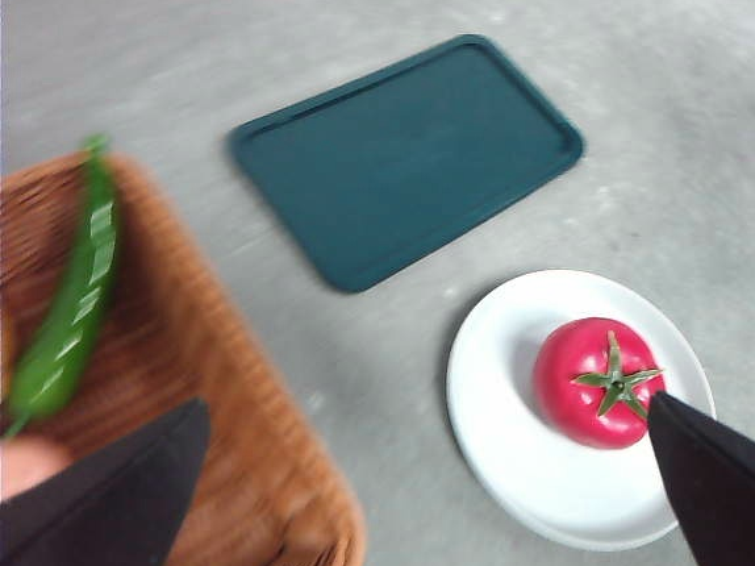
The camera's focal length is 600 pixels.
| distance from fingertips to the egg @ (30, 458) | 10.6 in |
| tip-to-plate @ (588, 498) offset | right by 4.0 in / down by 8.0 in / forward by 8.0 in |
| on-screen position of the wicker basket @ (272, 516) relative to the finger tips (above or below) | below |
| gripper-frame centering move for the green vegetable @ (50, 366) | left by 8.1 in / down by 3.6 in |
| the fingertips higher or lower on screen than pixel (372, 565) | higher |
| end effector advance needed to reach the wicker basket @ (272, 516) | 6.4 in |
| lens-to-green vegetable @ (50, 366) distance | 12.7 in |
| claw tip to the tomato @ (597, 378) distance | 10.3 in |
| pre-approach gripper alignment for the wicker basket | left by 3.5 in / down by 7.0 in |
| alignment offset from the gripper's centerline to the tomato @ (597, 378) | right by 3.9 in / down by 4.7 in |
